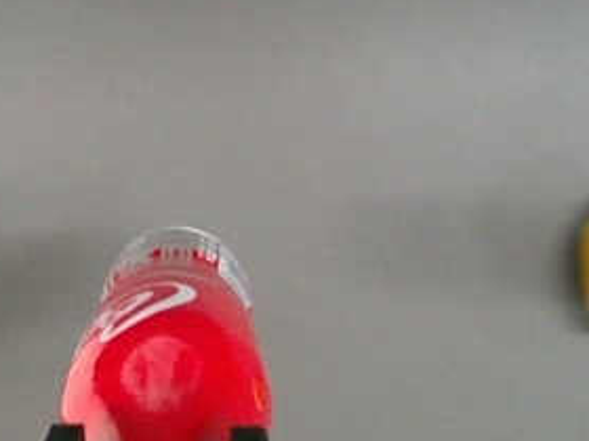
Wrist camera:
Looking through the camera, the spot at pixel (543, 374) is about 0.532 metres away.
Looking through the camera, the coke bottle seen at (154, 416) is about 0.157 metres away.
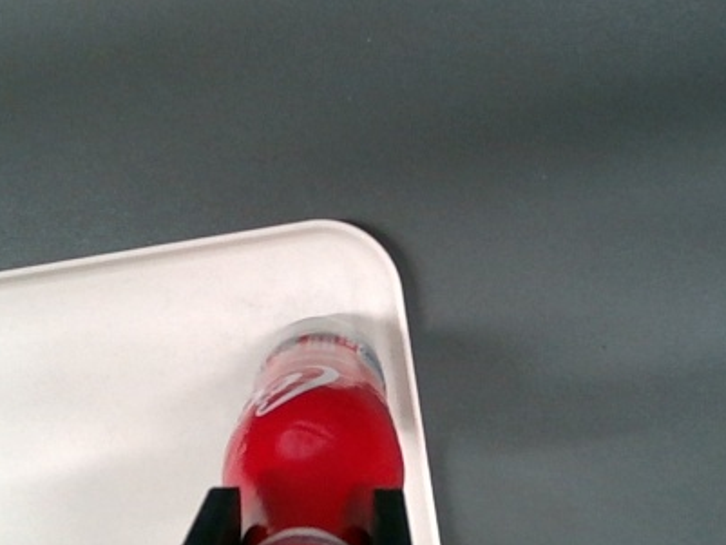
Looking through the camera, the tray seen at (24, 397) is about 0.316 metres away.
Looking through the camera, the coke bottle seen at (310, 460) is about 0.167 metres away.
